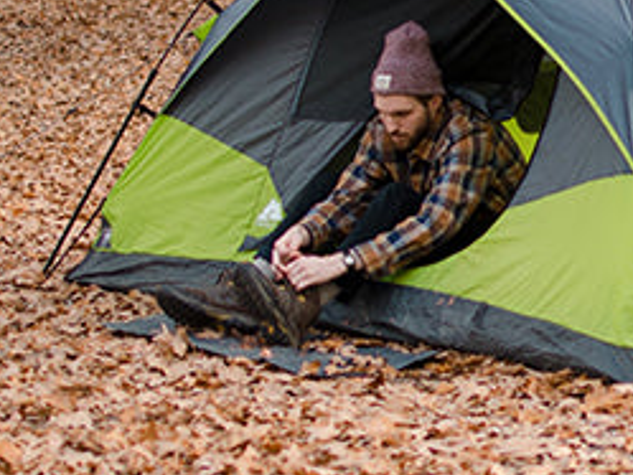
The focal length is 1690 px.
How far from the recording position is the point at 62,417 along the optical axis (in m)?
5.61

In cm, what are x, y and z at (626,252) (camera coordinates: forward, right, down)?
(558, 102, 6)

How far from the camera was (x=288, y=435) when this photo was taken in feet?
17.4

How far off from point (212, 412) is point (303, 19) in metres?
2.37

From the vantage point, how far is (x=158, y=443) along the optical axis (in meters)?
5.27

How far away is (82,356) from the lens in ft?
20.7

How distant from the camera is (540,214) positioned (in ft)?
19.7

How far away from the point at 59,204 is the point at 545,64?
3.21 m

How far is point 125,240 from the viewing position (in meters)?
7.43

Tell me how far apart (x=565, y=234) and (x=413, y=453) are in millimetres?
1180

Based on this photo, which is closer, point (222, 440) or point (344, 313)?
point (222, 440)

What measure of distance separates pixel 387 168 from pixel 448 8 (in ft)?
3.14

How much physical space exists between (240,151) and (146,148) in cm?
44

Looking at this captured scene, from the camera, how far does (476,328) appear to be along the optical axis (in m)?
6.02

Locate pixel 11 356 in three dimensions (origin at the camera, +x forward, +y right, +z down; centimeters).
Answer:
(639, -106, 42)

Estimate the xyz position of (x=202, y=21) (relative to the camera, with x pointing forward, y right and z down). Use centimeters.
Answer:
(1363, -88, -170)

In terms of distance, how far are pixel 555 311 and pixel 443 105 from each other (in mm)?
1144

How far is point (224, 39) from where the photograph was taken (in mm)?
7169

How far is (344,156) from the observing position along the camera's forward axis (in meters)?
7.22
